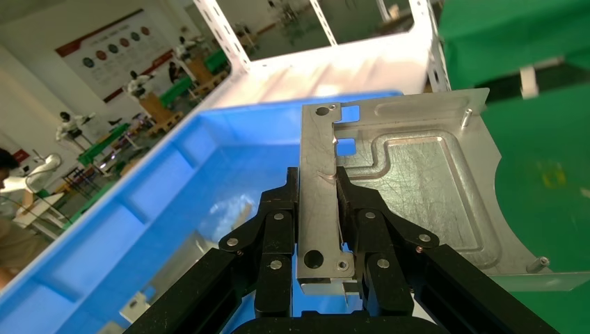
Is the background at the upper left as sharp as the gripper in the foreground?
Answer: No, the background at the upper left is blurrier than the gripper.
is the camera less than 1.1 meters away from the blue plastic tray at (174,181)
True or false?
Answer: True
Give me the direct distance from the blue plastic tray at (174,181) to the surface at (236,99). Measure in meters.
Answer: 0.31
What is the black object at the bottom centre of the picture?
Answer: It is a two-fingered gripper.
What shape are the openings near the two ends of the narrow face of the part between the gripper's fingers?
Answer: They are round holes.
